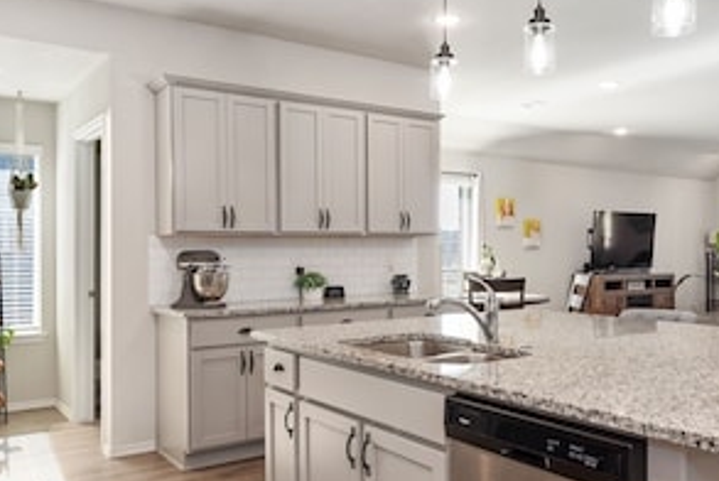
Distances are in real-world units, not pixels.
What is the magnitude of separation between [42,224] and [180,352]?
7.87 feet

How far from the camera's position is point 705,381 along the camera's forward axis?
69.9 inches

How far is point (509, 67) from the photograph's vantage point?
572 cm

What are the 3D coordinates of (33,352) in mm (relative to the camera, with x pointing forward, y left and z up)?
(5797, 2536, -883)

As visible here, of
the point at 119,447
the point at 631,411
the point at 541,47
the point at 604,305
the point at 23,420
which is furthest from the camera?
the point at 604,305

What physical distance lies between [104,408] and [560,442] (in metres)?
3.60

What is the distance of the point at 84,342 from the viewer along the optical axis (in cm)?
530

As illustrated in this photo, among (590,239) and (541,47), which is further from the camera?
(590,239)

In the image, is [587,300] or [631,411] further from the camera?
[587,300]

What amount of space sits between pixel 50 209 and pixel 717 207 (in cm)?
1017

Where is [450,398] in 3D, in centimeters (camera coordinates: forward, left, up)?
(196, -26, -45)

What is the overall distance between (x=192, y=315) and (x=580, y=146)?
6498 millimetres

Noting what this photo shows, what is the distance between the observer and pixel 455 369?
80.4 inches

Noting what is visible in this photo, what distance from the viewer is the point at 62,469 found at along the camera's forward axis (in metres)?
4.21

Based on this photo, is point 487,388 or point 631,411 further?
point 487,388

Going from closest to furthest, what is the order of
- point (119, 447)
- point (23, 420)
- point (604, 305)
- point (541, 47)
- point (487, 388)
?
point (487, 388) → point (541, 47) → point (119, 447) → point (23, 420) → point (604, 305)

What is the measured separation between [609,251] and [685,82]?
159 inches

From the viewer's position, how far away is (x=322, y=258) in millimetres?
5192

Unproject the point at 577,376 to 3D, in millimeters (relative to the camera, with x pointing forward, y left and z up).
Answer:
(1891, -607, -376)

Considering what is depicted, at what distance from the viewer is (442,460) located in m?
1.99

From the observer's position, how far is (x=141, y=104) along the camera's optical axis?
4507 millimetres

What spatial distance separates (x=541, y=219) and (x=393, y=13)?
5544mm

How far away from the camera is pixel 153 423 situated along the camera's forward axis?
452 centimetres
